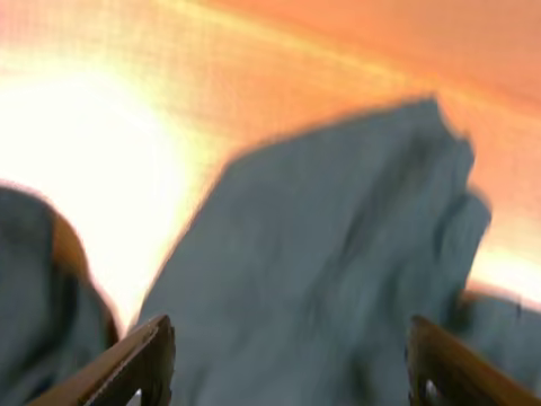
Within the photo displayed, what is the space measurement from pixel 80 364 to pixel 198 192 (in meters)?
0.134

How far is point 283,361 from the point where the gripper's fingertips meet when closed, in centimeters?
18.7

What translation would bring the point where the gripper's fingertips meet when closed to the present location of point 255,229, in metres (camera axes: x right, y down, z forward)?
(-0.016, -0.014, 0.181)

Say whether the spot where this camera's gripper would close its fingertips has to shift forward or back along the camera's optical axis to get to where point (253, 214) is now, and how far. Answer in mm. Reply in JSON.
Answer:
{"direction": "forward", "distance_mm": 183}

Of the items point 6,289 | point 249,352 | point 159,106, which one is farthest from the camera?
point 159,106

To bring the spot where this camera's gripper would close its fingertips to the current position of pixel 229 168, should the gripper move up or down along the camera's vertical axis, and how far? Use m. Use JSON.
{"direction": "up", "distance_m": 0.060}

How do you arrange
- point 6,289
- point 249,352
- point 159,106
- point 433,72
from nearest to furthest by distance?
point 6,289, point 249,352, point 159,106, point 433,72

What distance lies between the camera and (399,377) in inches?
10.57

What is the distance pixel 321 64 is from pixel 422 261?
18.0 cm

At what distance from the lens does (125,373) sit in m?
0.071

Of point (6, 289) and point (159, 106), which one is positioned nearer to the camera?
point (6, 289)

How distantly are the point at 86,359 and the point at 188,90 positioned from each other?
0.655 feet

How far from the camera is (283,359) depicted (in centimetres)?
26.4

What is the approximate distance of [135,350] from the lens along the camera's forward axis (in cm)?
7.5

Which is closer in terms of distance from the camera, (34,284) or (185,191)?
(34,284)

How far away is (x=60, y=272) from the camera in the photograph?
23.6 cm

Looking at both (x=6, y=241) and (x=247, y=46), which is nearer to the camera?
(x=6, y=241)

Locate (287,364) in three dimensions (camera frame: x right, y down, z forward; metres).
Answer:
(0.013, 0.117, 0.263)

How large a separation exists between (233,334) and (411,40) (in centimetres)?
26.5

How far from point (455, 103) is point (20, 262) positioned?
34.3 centimetres

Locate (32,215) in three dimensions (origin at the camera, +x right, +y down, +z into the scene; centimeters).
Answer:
(-14.9, 0.8, 23.8)

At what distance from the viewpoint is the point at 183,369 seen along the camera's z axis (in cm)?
25.7

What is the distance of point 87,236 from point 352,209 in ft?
0.640

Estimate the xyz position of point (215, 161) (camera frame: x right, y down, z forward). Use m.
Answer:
(-0.041, -0.031, 0.281)

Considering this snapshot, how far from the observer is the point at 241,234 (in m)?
0.275

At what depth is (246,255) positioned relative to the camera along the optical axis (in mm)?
272

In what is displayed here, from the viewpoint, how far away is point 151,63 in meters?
0.288
